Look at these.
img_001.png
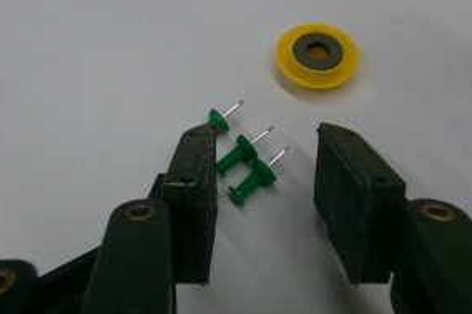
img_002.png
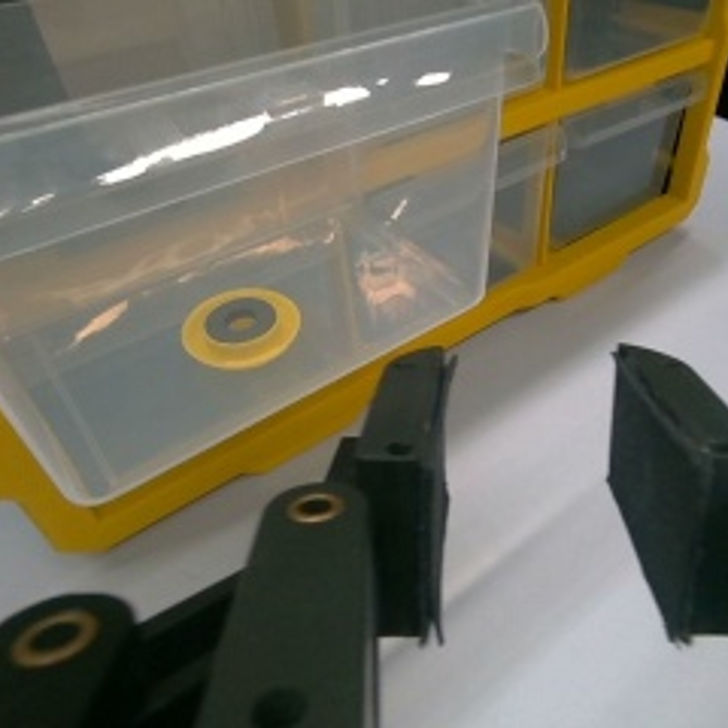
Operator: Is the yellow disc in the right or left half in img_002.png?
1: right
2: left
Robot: 2
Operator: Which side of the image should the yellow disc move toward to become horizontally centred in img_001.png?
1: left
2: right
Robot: 1
